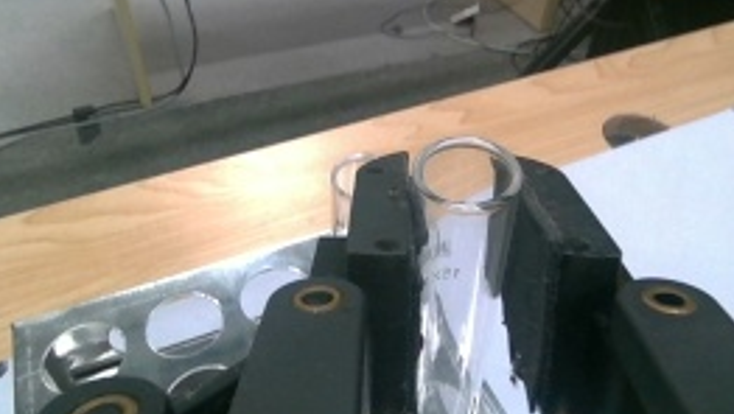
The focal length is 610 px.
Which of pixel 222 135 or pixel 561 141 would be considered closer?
pixel 561 141

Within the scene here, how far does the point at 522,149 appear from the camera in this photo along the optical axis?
1.171 feet

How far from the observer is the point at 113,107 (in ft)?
4.922

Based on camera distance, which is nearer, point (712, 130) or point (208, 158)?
point (712, 130)

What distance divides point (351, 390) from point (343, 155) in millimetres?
293

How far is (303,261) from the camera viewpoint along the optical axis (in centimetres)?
16.8

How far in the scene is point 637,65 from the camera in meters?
0.431

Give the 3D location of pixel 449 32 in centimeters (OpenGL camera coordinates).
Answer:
(25.3, 53.2, -183.2)

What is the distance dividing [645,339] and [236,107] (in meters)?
1.519

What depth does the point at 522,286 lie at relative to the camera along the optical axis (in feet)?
0.291

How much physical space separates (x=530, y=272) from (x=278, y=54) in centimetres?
170.3

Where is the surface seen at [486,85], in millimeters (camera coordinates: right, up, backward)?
(322, 329, -1625)

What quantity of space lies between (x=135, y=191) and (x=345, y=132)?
12.1 cm

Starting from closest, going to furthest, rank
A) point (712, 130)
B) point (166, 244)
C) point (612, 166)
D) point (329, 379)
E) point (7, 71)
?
point (329, 379) → point (166, 244) → point (612, 166) → point (712, 130) → point (7, 71)

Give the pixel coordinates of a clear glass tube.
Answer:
(460, 283)

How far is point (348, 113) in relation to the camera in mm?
1520

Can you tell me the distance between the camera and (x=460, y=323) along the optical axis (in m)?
0.095

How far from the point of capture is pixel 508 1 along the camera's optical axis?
6.291ft
